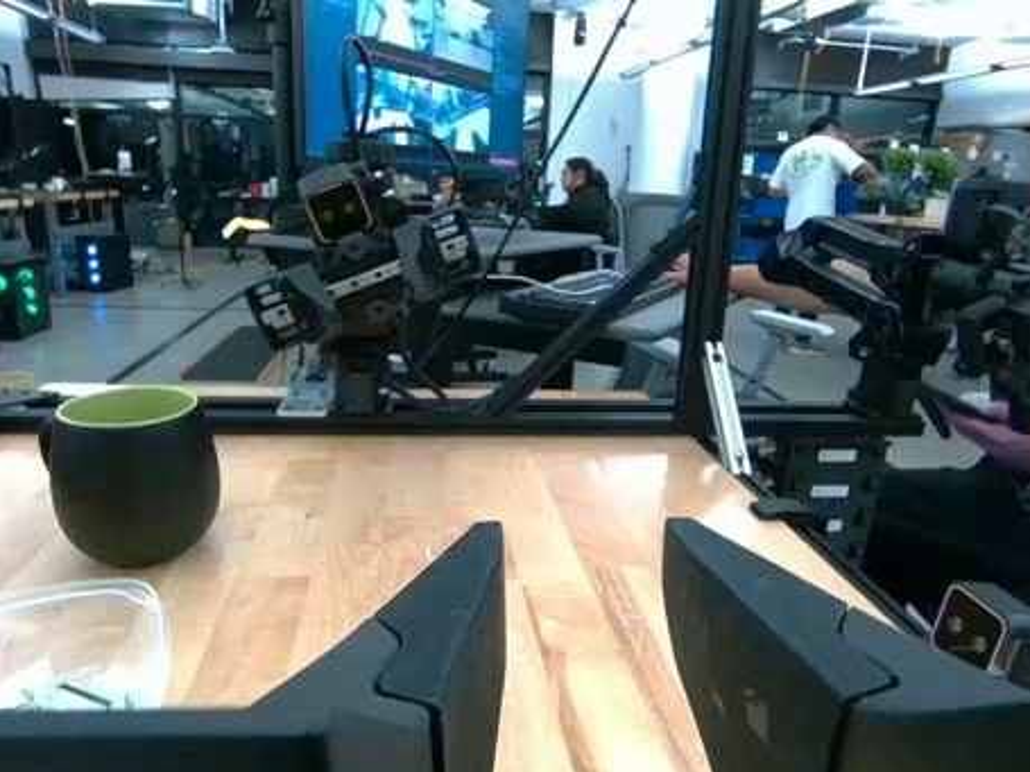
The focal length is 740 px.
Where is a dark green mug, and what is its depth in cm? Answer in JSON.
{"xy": [132, 472], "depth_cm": 45.3}
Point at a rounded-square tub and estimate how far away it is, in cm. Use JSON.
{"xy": [30, 646], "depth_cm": 40.3}
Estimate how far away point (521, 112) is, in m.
1.658
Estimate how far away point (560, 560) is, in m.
0.526
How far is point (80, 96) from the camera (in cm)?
470.9
